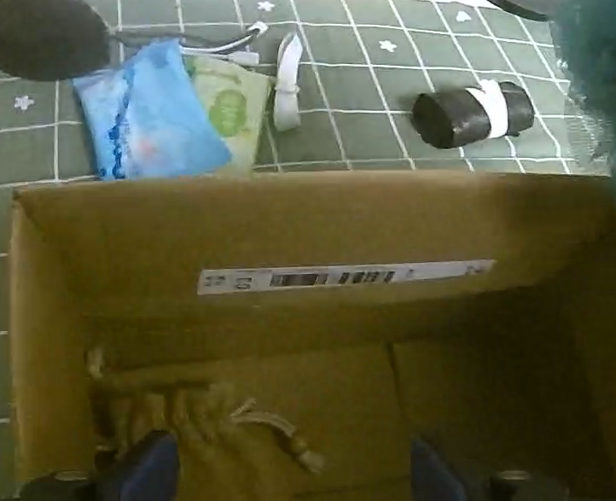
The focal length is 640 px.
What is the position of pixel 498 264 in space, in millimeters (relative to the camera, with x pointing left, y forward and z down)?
(-87, 282, 5)

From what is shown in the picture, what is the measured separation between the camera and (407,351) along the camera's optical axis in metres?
0.36

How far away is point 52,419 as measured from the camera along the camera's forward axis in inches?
7.02

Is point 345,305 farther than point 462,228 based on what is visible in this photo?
Yes

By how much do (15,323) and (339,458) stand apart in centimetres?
21.1

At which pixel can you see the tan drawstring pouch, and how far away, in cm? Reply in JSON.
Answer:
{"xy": [208, 439], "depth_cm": 30.7}

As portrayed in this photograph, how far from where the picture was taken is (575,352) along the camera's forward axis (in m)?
0.31

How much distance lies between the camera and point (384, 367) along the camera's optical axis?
354 mm

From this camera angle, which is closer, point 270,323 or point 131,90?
point 270,323

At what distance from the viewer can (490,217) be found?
24.7cm

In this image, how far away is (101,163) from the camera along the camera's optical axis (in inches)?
14.68

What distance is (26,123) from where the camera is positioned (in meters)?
0.39

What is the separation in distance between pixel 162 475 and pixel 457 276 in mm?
194

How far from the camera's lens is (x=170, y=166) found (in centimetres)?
36.6

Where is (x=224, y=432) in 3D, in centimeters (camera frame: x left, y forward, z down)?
(4.3, 31.3, 9.2)

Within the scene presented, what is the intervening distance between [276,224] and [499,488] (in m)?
0.14

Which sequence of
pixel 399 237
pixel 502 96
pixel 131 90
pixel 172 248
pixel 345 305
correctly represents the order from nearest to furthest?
1. pixel 172 248
2. pixel 399 237
3. pixel 345 305
4. pixel 131 90
5. pixel 502 96

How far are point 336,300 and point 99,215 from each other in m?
0.12
